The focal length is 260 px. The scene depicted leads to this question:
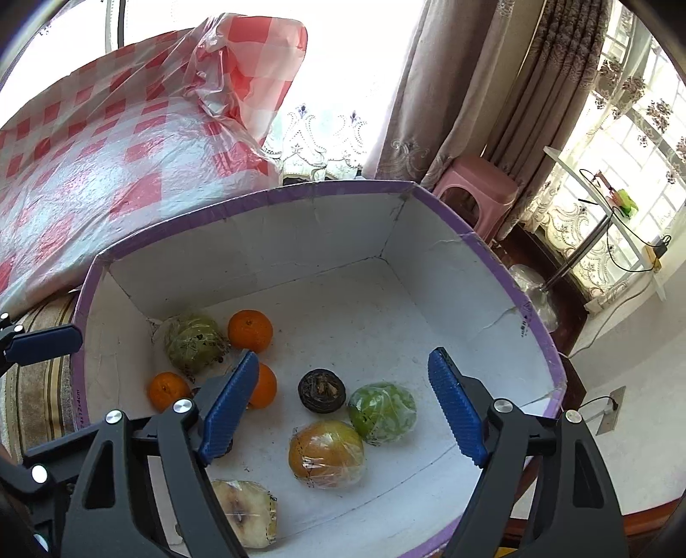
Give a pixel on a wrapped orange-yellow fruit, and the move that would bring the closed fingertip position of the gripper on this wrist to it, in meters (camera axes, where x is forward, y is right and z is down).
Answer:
(326,453), offset (0.040, -0.015, 0.090)

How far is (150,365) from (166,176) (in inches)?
7.20

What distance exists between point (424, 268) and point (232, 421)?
0.24 meters

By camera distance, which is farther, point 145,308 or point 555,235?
point 555,235

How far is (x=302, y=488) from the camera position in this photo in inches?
6.75

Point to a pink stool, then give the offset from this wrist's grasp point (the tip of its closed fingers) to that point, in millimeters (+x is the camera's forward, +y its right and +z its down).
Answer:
(475, 188), offset (715, 482, -391)

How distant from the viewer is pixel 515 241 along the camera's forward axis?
1364mm

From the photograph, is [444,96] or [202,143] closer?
[202,143]

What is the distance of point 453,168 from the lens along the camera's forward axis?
882 mm

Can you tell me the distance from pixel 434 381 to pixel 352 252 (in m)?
0.21

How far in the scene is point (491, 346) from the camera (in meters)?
0.22

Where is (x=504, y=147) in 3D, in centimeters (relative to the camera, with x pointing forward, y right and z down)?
(103.0, 81.2, -70.0)

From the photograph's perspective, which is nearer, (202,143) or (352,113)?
(202,143)

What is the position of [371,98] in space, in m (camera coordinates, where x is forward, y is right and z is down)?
(0.829, 0.104, -0.714)

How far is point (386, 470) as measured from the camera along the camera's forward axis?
0.19 m

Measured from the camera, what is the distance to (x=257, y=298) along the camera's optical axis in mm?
268

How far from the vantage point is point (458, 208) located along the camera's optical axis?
1.26 metres

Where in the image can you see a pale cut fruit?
(244, 510)

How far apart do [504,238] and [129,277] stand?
1569 mm

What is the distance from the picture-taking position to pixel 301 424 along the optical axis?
0.20 metres

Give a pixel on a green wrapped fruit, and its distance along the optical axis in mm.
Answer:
[191,341], 192 mm
